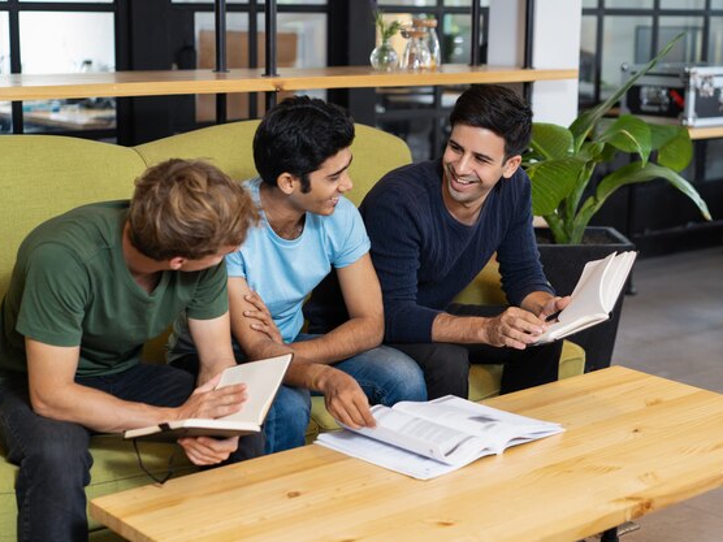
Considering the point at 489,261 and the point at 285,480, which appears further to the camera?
the point at 489,261

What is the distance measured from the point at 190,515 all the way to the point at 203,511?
0.08 ft

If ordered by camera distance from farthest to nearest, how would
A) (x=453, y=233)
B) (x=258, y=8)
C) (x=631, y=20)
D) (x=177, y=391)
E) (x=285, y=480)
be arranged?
(x=631, y=20), (x=258, y=8), (x=453, y=233), (x=177, y=391), (x=285, y=480)

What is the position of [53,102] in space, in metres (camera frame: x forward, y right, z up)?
(3.92, -1.01, 0.56)

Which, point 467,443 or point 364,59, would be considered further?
point 364,59

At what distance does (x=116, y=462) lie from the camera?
86.4 inches

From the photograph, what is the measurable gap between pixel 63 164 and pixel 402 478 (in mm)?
1161

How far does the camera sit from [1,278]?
99.8 inches

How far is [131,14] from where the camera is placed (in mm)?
3888

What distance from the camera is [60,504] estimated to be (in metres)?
2.03

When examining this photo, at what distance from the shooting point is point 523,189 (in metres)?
2.97

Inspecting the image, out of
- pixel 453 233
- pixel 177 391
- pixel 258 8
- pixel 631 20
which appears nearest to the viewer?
pixel 177 391

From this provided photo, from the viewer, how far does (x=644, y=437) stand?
2209 mm

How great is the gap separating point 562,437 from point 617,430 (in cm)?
12

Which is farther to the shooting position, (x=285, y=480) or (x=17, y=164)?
(x=17, y=164)

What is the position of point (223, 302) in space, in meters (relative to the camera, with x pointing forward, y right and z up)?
(2.32, -0.27, -0.06)

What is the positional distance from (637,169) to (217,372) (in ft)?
6.30

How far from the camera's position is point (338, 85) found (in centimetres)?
341

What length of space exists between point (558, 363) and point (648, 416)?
1.80ft

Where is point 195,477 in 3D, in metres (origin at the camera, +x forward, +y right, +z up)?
(1.97, -0.27, -0.34)

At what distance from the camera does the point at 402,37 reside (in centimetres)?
379

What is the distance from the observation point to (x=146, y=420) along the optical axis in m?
2.11

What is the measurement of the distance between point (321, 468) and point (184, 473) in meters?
0.37
